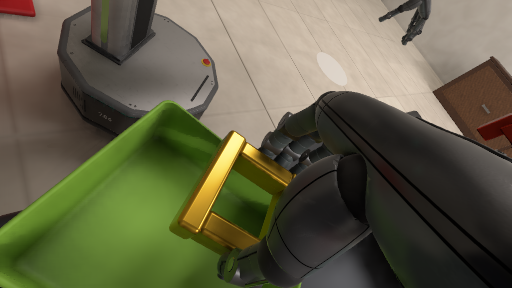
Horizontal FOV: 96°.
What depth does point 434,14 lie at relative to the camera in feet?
16.784

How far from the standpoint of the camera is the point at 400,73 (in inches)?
146.97

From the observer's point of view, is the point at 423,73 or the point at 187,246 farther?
the point at 423,73

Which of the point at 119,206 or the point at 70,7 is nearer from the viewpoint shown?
the point at 119,206

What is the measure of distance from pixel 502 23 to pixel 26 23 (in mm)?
6843

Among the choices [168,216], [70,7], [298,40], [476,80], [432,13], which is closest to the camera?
[168,216]

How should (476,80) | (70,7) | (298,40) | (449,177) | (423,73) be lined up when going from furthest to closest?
(423,73) > (476,80) > (298,40) > (70,7) > (449,177)

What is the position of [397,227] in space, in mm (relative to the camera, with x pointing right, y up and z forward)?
(38, -22, 62)

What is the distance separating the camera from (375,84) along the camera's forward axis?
2.900m

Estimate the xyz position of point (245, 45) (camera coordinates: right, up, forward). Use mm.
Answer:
(-81, 759, 1785)

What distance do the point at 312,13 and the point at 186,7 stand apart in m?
1.842

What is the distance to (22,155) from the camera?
0.788 metres

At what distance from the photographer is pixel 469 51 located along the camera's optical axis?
4802 mm

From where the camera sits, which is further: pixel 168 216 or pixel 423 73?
pixel 423 73

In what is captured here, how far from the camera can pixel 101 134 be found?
3.116 ft

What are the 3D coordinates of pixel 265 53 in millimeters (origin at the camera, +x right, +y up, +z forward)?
(77, 735, 1883)

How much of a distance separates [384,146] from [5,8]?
1.486m

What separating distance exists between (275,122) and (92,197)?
137.4 centimetres

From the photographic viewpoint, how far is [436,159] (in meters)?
0.064

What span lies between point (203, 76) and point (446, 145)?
1.060m

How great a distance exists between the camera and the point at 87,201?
0.229m

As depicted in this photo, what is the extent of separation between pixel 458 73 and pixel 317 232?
22.057 feet

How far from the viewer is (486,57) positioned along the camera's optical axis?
4.635 m
